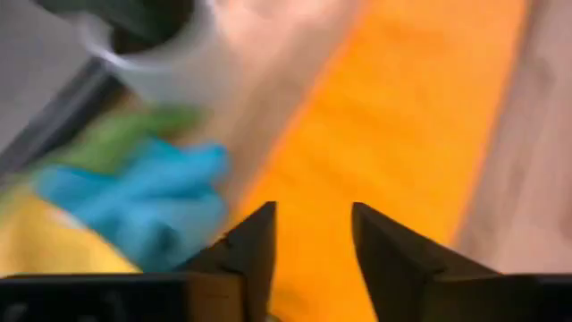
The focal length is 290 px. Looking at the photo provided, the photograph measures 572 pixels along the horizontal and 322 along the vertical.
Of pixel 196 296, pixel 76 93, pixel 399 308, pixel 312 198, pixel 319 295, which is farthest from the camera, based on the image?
pixel 76 93

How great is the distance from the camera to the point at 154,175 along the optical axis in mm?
224

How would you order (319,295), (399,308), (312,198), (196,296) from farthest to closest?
(312,198) > (319,295) > (399,308) > (196,296)

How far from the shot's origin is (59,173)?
0.219 m

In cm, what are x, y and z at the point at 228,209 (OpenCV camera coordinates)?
(-4.9, 3.7, 23.5)

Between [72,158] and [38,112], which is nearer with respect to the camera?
[72,158]

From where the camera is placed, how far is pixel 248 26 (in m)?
0.308

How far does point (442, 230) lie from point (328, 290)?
97 millimetres

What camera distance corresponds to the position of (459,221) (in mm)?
219

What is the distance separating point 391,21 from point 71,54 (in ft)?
1.114

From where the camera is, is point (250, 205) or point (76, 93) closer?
point (250, 205)

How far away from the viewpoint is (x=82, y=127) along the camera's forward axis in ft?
0.877

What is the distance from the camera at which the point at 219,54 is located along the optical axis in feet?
0.810

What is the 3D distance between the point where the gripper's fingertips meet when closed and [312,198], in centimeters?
12.4

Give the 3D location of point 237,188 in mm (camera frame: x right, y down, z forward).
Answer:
(-43, 21, 244)

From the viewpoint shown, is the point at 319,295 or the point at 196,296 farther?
the point at 319,295

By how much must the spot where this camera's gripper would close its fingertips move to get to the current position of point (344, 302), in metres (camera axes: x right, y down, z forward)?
(0.029, 0.079, 0.094)

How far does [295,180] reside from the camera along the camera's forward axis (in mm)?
240

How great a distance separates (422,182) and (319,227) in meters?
0.090

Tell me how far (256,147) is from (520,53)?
0.861ft

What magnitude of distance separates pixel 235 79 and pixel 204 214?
13.9 centimetres

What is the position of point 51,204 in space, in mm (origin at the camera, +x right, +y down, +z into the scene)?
(-168, 29, 202)

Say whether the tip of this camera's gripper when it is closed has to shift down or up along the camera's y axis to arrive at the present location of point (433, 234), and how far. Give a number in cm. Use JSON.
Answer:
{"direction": "down", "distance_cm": 3.4}

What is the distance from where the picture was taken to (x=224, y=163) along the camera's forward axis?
0.242m

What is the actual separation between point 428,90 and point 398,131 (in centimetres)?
5.1

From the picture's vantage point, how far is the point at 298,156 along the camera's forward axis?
24.7 centimetres

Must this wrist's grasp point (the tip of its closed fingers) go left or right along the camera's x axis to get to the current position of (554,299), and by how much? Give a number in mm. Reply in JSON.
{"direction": "right", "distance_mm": 23}
